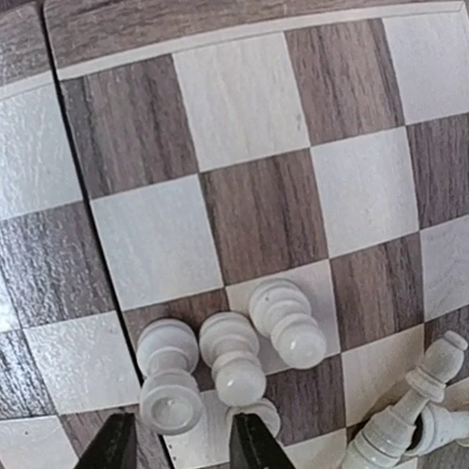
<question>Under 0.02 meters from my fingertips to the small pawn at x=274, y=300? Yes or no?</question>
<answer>No</answer>
